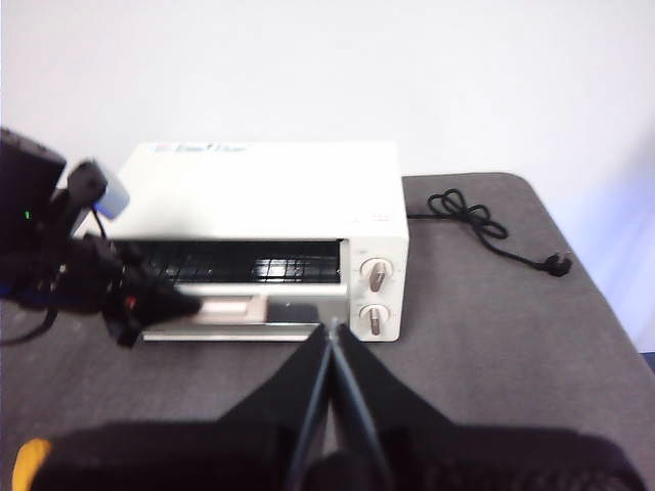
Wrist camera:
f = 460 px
Which has more distance from the camera: point (617, 400) or point (629, 42)? Answer: point (629, 42)
What's the depth to the oven at (261, 179)? Answer: 57.4 centimeters
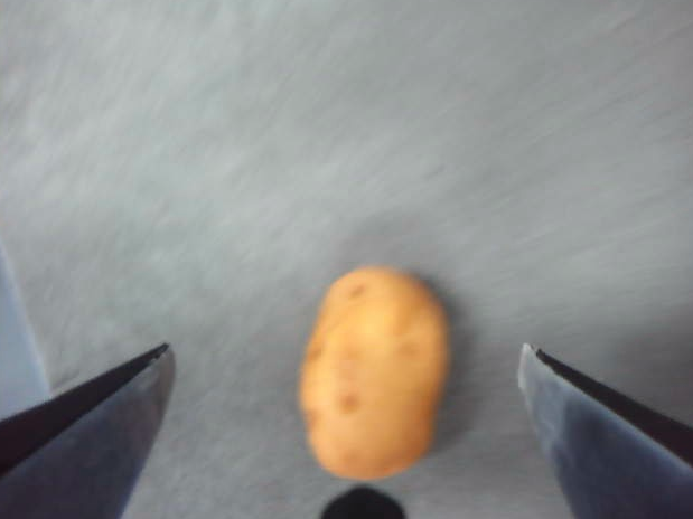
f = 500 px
Which has more distance from the camera: point (455, 121) or the potato at (376, 373)? Answer: point (455, 121)
What's the depth to point (528, 128)? Answer: 28.2 centimeters
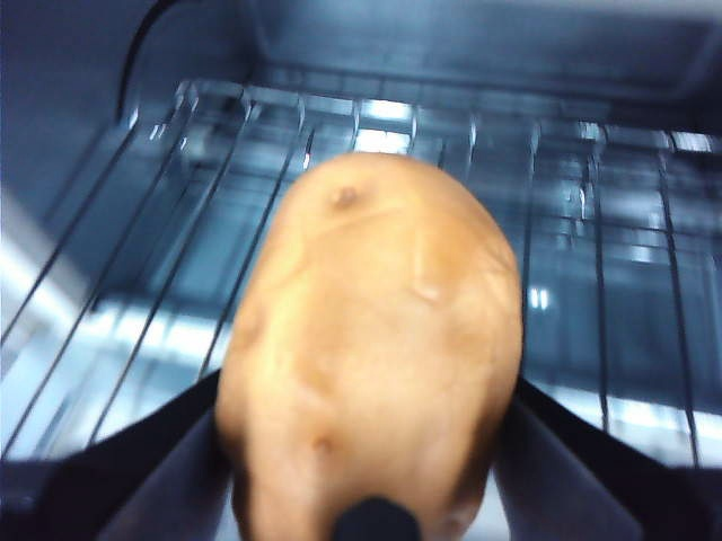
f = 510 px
Which has more distance from the camera: the potato at (372, 349) or the rack at (587, 214)? Answer: the rack
What's the depth to point (283, 72)? Answer: 32.2 centimeters
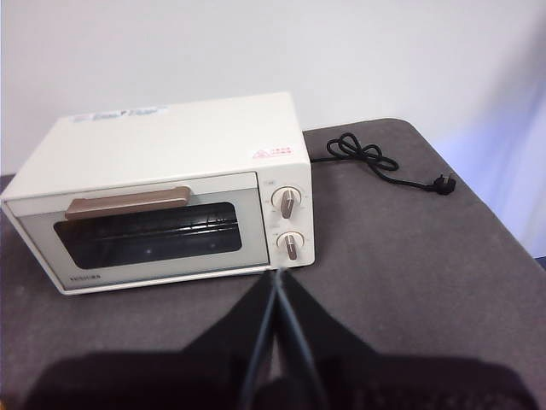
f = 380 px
Which has more distance from the camera: point (451, 180) or point (110, 197)? Answer: point (451, 180)
What's the depth to the oven at (171, 189)? Answer: 44.5 centimeters
